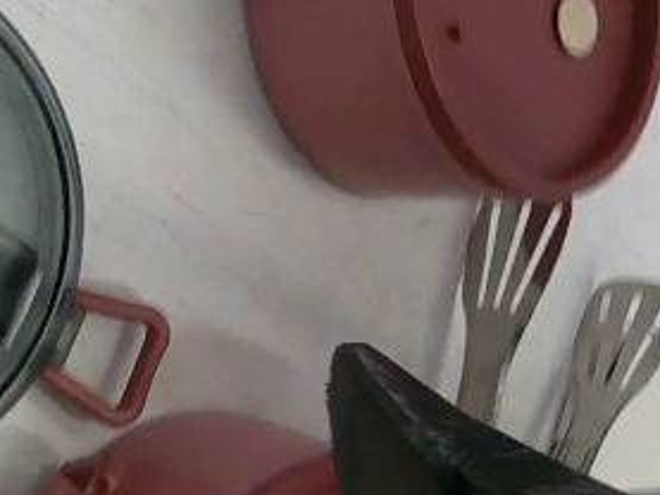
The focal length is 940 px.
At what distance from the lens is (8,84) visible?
253mm

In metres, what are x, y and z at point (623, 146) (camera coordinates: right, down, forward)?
(0.101, -0.035, 0.352)

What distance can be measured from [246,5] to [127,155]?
7.1 cm

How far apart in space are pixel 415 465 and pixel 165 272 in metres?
0.214

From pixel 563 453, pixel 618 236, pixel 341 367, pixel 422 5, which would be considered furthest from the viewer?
pixel 618 236

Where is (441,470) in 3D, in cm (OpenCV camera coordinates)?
(1.0, 2.2, 9.3)

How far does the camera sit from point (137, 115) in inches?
11.41

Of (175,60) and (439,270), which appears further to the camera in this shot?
(439,270)

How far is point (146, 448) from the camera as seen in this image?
27.3 cm

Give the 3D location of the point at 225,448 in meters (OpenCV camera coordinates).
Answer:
(-0.030, 0.058, 0.269)

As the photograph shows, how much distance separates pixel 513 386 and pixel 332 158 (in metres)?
0.168

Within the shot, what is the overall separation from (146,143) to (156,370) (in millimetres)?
71

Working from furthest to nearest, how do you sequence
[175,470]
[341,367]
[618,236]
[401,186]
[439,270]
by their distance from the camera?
[618,236] → [439,270] → [401,186] → [175,470] → [341,367]

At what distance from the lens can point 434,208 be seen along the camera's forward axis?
1.306ft

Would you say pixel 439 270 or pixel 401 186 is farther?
pixel 439 270

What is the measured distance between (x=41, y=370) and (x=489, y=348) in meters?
0.198

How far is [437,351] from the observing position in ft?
1.325

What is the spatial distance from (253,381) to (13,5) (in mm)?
152

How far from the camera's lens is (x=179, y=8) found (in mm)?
300

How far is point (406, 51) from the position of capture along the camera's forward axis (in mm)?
281

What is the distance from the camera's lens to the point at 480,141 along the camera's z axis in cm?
29.7

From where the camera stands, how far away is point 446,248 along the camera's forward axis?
40.6cm

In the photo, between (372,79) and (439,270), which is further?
(439,270)
